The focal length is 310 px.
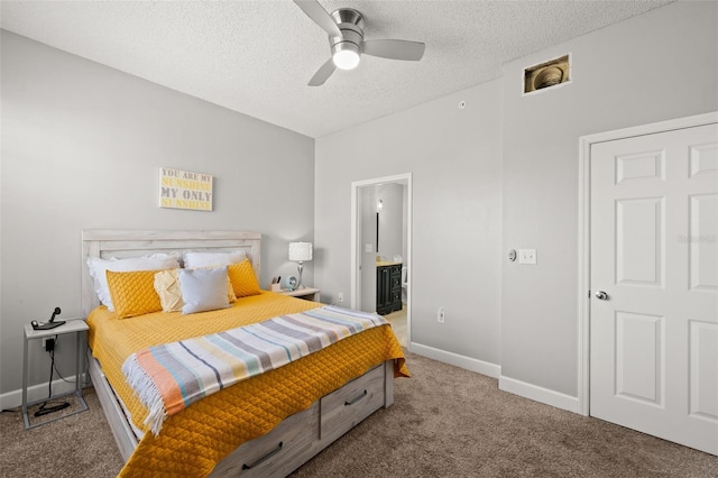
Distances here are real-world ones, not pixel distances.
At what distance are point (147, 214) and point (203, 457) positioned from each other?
2.48 m

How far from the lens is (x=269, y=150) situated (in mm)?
4027

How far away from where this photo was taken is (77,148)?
2.59 metres

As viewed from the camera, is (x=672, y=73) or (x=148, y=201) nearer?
(x=672, y=73)

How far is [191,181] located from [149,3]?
1593 millimetres

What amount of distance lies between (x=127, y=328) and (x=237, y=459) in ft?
4.09

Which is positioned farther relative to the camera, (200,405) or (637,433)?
(637,433)

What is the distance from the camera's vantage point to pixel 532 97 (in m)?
2.57

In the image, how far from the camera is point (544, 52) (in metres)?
2.51

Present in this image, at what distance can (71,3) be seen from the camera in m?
2.04

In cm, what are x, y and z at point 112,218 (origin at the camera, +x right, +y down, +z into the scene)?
(-219, -18, 278)

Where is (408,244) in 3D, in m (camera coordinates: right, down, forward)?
(0.57, 0.06, 3.57)

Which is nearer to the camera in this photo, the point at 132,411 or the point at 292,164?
the point at 132,411

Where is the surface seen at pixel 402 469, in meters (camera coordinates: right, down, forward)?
(0.24, 1.27, 1.72)

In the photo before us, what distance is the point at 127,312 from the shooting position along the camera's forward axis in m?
2.32

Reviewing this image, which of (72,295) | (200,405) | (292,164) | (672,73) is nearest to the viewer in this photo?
(200,405)

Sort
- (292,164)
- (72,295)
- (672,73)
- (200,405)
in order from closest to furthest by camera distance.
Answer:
(200,405) → (672,73) → (72,295) → (292,164)

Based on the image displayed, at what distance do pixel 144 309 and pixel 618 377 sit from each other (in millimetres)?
3487

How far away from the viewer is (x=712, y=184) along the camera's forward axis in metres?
1.87

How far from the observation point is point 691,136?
1933mm

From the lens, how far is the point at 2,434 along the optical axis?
2002 millimetres

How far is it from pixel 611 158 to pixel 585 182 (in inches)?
8.4

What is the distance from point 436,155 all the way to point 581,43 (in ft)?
4.69
